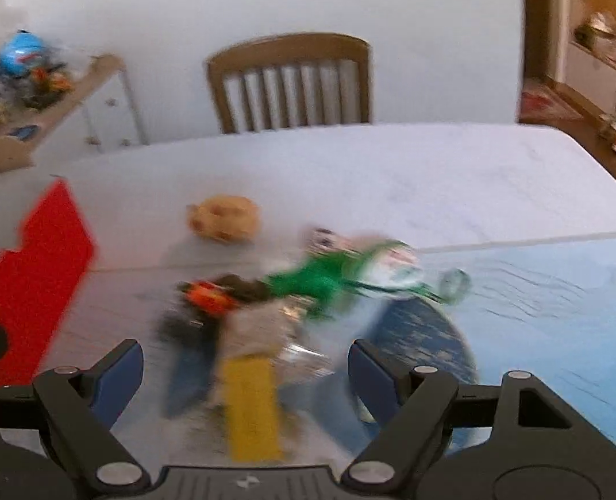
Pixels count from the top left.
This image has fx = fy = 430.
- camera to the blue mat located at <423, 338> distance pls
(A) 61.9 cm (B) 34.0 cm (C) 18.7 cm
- B
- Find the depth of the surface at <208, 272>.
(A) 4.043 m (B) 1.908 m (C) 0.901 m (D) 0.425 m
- D
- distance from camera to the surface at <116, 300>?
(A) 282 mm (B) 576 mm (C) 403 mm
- C
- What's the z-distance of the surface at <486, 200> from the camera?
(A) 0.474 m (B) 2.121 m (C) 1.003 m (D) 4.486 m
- A
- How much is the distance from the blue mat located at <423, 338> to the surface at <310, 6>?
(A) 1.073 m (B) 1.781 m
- A
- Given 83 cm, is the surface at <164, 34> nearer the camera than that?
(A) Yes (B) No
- B
